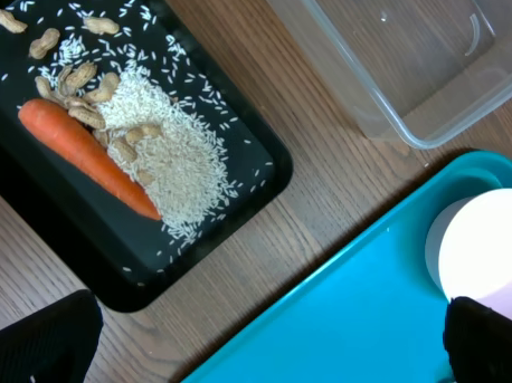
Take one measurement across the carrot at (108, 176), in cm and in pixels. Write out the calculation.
True size ≈ 13.2 cm
Opposite edges: (27, 103), (155, 219)
Apparent size = √((155 - 27)² + (219 - 103)²) = 173 px
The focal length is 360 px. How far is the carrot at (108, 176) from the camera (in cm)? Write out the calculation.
Depth = focal length · true size / apparent size = 360 · 13.2 / 173 = 27.5 cm
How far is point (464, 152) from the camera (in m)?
0.343
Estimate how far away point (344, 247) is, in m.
0.326
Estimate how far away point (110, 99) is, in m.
0.298
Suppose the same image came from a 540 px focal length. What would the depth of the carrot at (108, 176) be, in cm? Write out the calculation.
Depth = focal length · true size / apparent size = 540 · 13.2 / 173 = 41.2 cm
